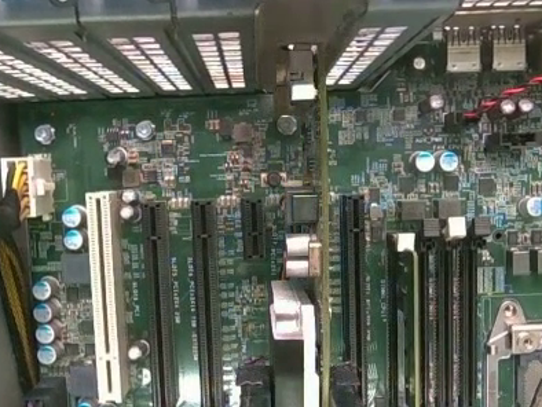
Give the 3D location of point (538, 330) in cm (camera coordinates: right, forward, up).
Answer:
(11.4, 23.0, -5.4)

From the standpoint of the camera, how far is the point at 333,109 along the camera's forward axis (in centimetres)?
22.7

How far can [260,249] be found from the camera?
22.5 centimetres

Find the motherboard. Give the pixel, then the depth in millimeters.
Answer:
(240,157), 227 millimeters

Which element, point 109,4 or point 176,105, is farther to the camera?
point 176,105

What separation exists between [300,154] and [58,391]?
0.462 feet

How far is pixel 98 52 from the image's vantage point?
144 millimetres

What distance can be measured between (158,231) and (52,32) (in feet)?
0.371

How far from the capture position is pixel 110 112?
0.225m

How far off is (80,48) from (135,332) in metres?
0.131

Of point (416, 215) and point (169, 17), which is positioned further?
point (416, 215)

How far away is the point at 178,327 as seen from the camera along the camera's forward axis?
229 mm

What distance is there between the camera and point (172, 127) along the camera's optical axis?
226mm

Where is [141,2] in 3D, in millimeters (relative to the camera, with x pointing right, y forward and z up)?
(-28, 116, 43)

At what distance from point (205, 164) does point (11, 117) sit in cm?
8.4

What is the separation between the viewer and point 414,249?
0.703 feet

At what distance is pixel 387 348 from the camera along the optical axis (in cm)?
23.0
